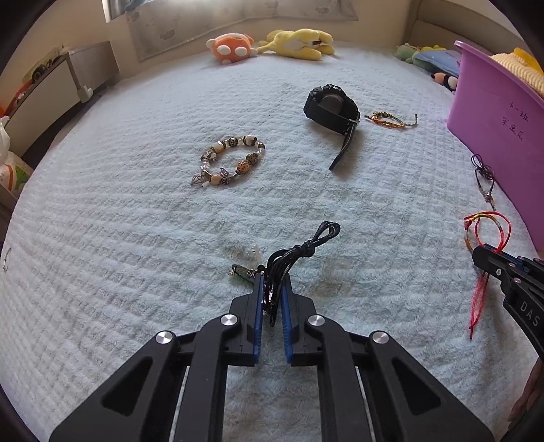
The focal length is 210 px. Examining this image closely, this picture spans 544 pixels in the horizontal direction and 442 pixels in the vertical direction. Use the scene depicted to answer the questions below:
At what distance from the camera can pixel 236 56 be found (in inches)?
17.35

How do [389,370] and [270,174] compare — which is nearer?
[389,370]

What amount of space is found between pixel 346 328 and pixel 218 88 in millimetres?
401

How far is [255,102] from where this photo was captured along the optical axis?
0.868 ft

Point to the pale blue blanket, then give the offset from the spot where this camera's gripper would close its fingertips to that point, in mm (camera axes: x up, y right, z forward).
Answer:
[136, 238], offset (26, -113, 17)

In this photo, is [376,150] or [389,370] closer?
[389,370]

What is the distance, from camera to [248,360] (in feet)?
0.220

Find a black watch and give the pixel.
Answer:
(335, 112)

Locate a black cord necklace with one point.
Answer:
(306, 248)

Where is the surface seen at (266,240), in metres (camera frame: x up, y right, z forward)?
(-0.009, -0.004, 0.143)

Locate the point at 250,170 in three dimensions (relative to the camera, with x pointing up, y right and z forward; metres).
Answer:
(0.052, -0.020, 0.183)

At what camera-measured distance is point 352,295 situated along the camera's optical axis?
0.386ft

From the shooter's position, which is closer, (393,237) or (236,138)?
(393,237)

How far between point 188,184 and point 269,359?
15.6cm

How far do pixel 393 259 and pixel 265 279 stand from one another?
0.090 m

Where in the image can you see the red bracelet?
[488, 228]

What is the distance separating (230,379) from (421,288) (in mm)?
137

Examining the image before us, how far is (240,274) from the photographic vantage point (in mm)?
128

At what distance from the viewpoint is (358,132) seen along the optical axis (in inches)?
8.49

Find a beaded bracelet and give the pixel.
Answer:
(231, 160)

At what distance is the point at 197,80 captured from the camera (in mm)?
363

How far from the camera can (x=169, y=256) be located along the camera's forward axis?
0.139 metres
